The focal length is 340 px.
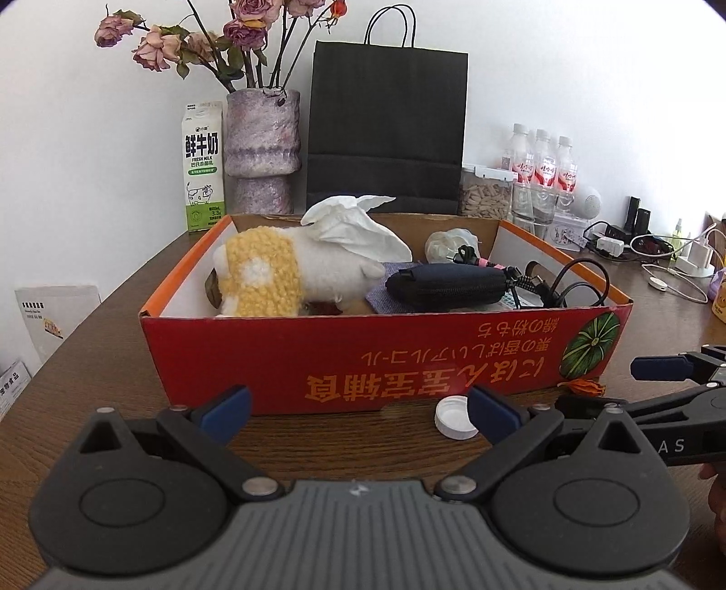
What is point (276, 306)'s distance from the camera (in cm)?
20.7

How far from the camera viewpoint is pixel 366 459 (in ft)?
0.56

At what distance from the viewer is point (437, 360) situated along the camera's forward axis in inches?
7.24

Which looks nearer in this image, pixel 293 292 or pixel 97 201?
pixel 293 292

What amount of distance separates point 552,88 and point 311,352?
76.0 centimetres

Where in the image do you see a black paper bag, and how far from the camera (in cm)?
(385, 131), 49.3 cm

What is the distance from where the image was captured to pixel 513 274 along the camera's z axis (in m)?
0.22

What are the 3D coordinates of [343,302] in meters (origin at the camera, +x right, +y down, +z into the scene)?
(-0.012, -0.001, 0.251)

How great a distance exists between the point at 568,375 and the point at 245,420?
0.726 ft

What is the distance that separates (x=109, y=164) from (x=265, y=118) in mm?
420

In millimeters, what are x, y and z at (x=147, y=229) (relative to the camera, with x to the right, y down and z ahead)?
(-471, -164, 633)

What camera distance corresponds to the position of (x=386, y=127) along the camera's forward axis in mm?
491

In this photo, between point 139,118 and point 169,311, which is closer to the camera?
point 169,311

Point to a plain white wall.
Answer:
(90,135)

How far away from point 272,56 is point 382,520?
0.64 metres

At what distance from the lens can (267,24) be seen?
34.2cm

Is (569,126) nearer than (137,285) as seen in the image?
No

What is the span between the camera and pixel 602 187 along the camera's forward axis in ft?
2.12

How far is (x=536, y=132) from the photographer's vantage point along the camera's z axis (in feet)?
1.90

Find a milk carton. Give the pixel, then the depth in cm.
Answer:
(202, 165), 50.3 cm
